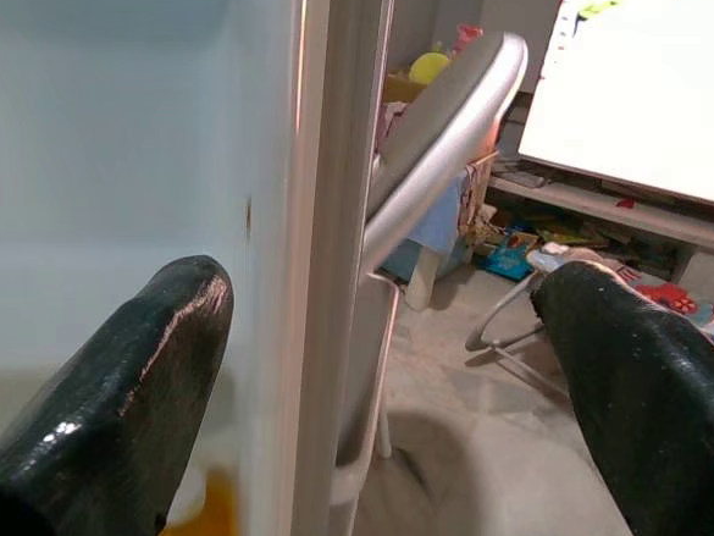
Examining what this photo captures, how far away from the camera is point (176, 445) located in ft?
0.243

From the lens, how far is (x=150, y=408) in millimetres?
65

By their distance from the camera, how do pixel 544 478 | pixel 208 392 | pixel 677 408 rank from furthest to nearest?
pixel 544 478
pixel 208 392
pixel 677 408

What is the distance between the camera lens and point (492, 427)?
1049 mm

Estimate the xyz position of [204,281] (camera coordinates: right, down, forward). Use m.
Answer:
(-0.027, 0.002, 0.087)

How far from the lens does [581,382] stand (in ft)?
0.282

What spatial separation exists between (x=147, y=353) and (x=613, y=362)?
0.226ft

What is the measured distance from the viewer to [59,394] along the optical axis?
0.198ft

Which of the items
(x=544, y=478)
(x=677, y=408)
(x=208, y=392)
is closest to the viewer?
(x=677, y=408)

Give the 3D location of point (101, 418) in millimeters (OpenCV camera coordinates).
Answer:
(-30, 18, 58)

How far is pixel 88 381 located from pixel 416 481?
3.111 feet

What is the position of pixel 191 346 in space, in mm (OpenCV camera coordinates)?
(-26, 12, 78)

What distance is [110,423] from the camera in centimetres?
5.8

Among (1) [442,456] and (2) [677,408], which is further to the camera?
(1) [442,456]

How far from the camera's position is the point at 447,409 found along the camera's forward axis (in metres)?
1.081

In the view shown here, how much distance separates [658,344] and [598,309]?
1.5cm

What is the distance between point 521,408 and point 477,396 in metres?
0.098

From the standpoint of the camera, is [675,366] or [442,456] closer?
[675,366]

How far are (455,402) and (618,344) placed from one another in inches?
42.53

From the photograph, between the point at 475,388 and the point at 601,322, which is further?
the point at 475,388

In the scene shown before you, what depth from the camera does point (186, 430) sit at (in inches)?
3.05

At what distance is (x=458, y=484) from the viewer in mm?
924

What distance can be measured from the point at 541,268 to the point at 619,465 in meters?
0.971
